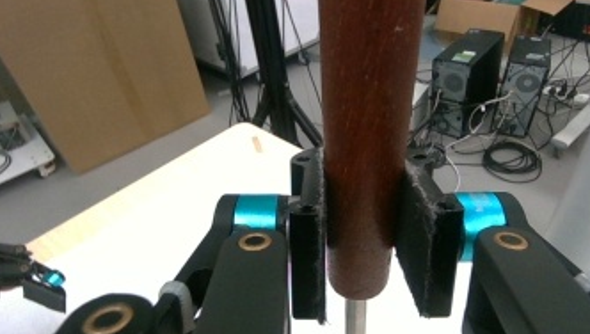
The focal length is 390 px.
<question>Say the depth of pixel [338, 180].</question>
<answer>Pixel [338, 180] lies at roughly 9cm from the camera.</answer>
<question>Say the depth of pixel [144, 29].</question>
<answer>Pixel [144, 29] lies at roughly 180cm from the camera.</answer>
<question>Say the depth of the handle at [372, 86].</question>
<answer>The handle at [372, 86] lies at roughly 7cm from the camera.</answer>
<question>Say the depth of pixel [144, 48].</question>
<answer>Pixel [144, 48] lies at roughly 184cm from the camera.</answer>
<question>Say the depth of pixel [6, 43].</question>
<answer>Pixel [6, 43] lies at roughly 152cm from the camera.</answer>
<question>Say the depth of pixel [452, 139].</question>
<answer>Pixel [452, 139] lies at roughly 172cm from the camera.</answer>
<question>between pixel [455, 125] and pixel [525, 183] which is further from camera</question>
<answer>Comparing how far pixel [455, 125] and pixel [525, 183] are from the camera, the farther is pixel [455, 125].</answer>
